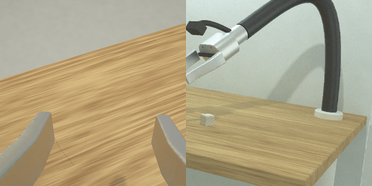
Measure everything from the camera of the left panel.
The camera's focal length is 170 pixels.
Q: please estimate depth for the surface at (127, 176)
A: Approx. 19.0 centimeters
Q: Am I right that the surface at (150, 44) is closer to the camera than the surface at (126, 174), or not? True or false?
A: False
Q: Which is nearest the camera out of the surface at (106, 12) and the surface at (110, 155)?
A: The surface at (110, 155)
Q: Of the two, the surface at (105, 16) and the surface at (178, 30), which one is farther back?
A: The surface at (105, 16)
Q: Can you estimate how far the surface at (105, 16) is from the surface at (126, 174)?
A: Approx. 147.2 centimeters
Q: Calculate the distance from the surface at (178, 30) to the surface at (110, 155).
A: Approx. 24.0 centimeters
